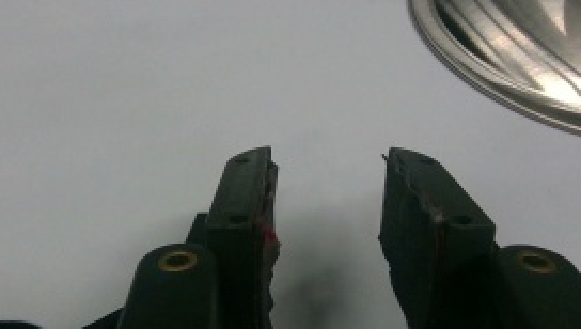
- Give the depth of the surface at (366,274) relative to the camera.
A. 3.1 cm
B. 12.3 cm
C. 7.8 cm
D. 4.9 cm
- B.
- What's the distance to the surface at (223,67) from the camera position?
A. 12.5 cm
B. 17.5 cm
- B.
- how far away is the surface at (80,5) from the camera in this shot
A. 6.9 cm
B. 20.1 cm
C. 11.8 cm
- B.
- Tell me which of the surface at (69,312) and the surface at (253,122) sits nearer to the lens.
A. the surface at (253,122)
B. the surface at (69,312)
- B.
